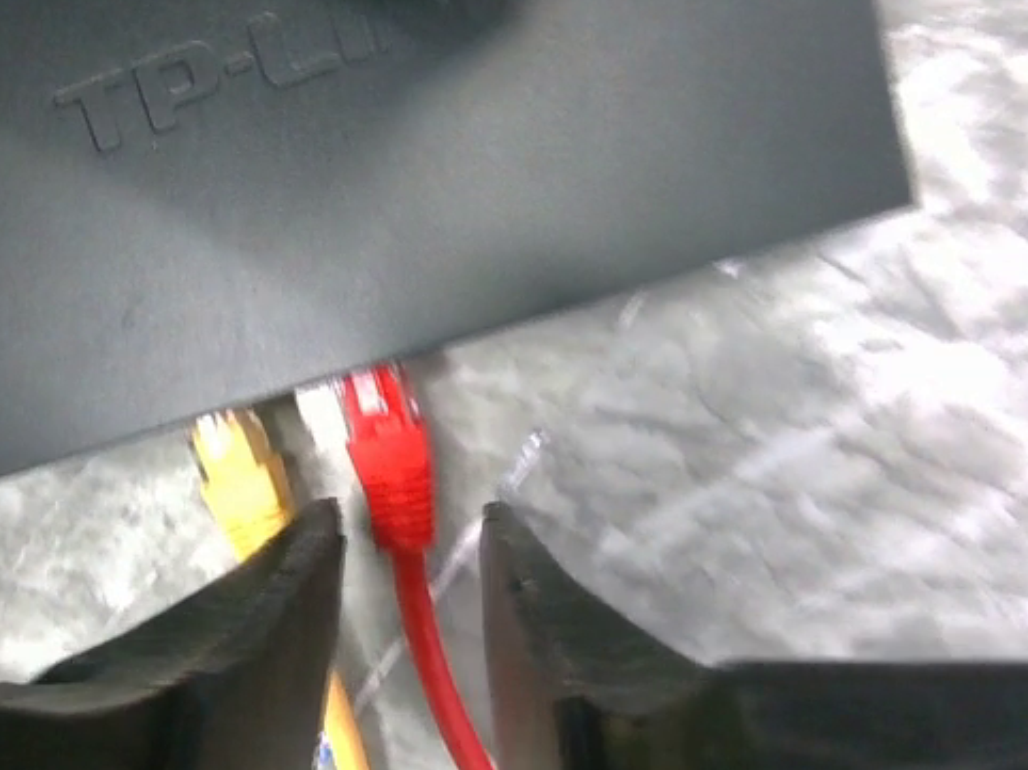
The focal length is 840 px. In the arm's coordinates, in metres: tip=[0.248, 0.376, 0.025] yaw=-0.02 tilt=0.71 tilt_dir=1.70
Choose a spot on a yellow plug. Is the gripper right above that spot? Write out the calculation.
Yellow plug: at (244, 489)
Where the gripper would land: (408, 524)
Offset right in the image ≈ -0.028 m
Offset up in the image ≈ 0.006 m
Image right, in the arm's axes = (cos(yaw), sin(yaw)) = (cos(-0.02), sin(-0.02)) = (1.000, -0.020)
Image up, in the arm's axes = (-sin(yaw), cos(yaw)) = (0.020, 1.000)
Move = offset right · image right + offset up · image up = -0.028 · (1.000, -0.020) + 0.006 · (0.020, 1.000) = (-0.028, 0.007) m
Target = tip + move = (0.248, 0.376) + (-0.028, 0.007) = (0.220, 0.383) m
Length of the move = √((-0.028)² + 0.007²) = 0.029 m
Lined up (within 0.02 m)? 0.029 ≥ 0.02, so no
